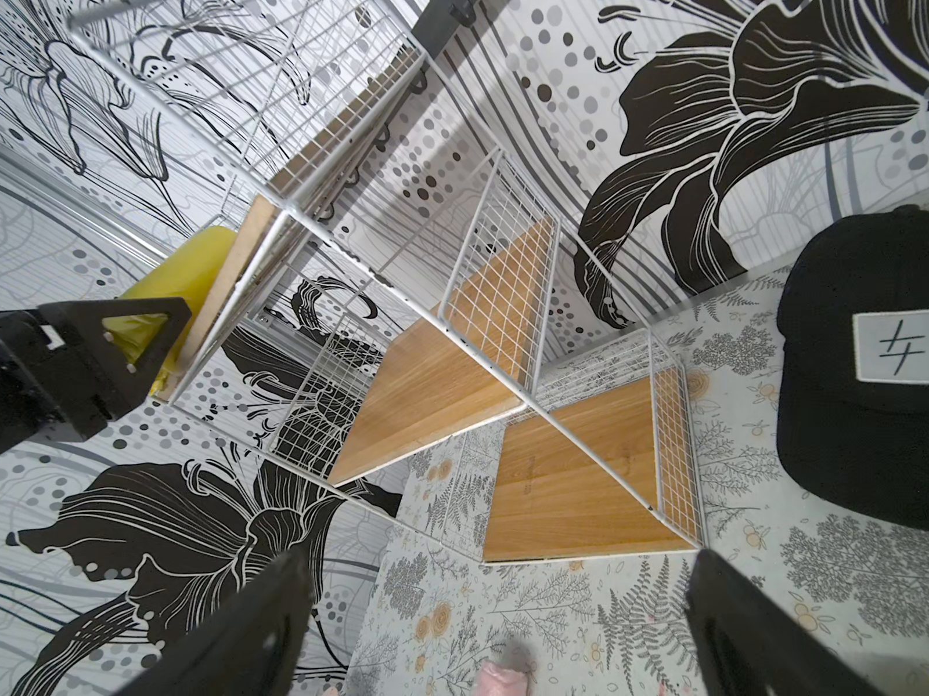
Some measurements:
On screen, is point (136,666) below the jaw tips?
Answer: yes
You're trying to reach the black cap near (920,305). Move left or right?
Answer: right
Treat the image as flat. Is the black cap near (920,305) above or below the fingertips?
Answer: above
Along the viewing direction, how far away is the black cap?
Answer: 26.1 cm
